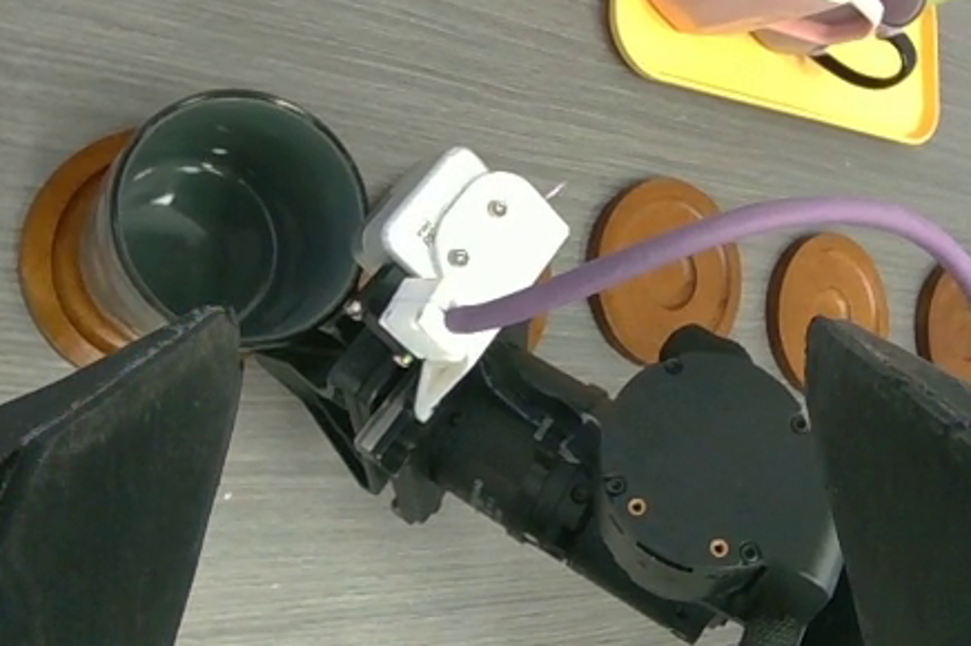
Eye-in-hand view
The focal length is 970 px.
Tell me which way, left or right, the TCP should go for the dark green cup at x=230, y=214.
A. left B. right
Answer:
A
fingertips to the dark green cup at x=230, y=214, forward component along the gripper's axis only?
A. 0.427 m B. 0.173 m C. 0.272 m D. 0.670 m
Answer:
B
